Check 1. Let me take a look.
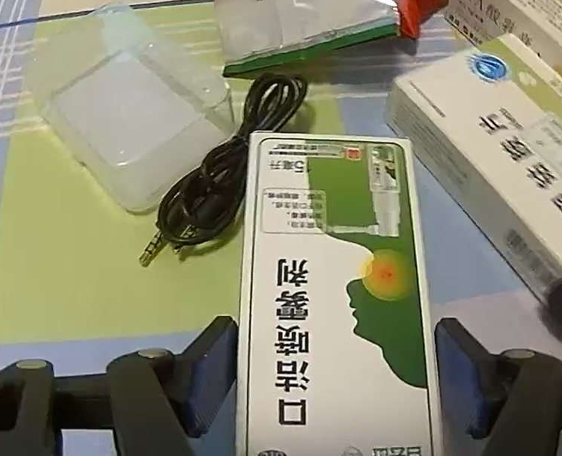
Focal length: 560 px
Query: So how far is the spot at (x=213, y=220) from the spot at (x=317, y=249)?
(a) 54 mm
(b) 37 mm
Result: a
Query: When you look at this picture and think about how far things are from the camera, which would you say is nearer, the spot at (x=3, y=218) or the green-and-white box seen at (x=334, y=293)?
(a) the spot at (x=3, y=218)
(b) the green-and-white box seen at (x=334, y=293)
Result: b
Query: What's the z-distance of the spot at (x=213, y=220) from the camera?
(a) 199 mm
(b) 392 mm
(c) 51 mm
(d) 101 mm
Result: a
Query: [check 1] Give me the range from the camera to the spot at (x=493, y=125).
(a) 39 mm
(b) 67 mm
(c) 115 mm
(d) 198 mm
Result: d
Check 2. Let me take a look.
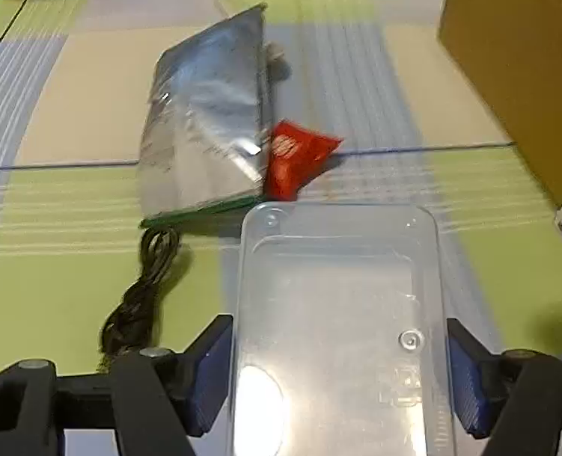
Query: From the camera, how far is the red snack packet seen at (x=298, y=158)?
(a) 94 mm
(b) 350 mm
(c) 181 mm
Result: b
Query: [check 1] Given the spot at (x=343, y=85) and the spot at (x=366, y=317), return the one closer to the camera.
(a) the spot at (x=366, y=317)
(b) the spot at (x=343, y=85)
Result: a
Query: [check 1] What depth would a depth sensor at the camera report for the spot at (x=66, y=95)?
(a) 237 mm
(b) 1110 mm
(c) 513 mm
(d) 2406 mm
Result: a
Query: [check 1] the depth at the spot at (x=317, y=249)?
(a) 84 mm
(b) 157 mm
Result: b
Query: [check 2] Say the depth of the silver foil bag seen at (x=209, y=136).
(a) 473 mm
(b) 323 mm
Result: b
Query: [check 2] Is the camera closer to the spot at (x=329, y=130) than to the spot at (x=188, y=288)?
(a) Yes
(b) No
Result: b
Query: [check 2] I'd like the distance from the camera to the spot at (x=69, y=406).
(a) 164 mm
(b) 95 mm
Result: b
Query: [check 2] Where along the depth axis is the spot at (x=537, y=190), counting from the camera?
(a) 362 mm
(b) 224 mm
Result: a
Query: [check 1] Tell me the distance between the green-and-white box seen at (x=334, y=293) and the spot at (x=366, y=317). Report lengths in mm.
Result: 11 mm.
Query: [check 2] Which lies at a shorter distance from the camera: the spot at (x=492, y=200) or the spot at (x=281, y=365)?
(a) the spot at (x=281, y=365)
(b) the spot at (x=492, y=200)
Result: a
